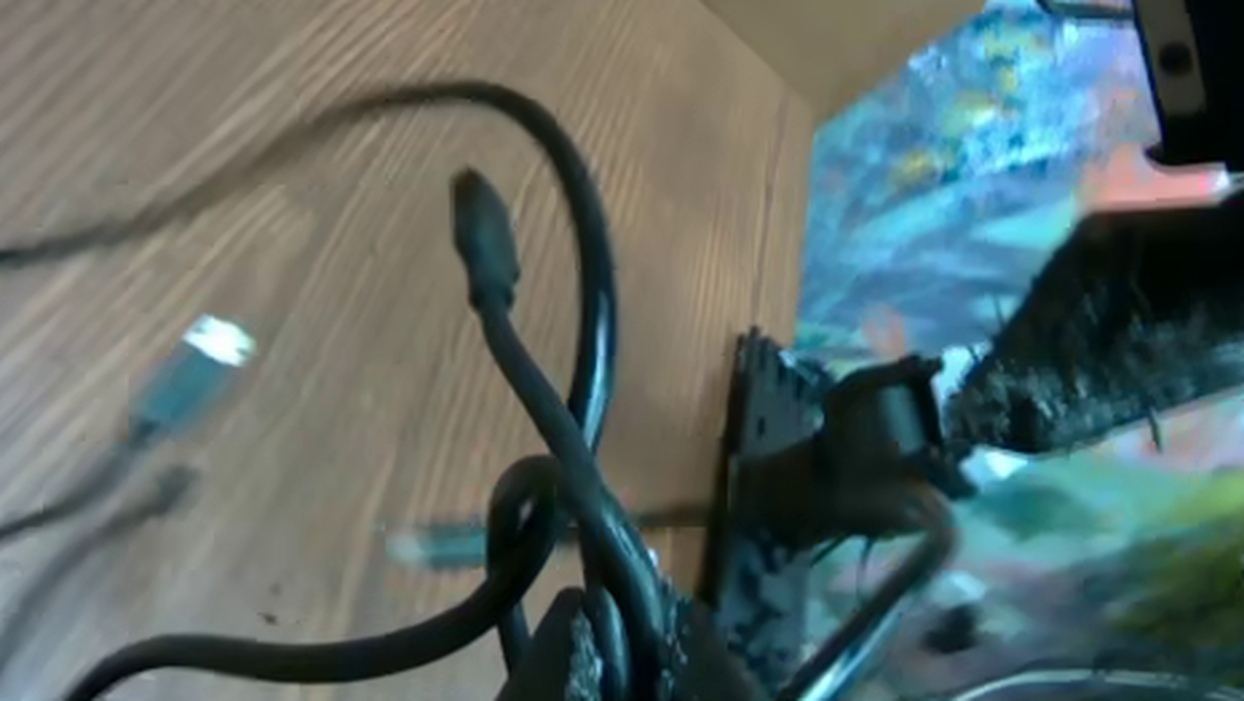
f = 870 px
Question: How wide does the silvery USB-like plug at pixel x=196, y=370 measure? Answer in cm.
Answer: Side to side, the width of the silvery USB-like plug at pixel x=196, y=370 is about 2.8 cm.

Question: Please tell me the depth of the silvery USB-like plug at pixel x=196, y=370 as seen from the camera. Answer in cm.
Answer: Looking through the camera, the silvery USB-like plug at pixel x=196, y=370 is about 39.0 cm away.

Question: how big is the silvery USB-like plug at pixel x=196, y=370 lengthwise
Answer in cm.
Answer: A ruler laid along the silvery USB-like plug at pixel x=196, y=370 would read about 6.3 cm.

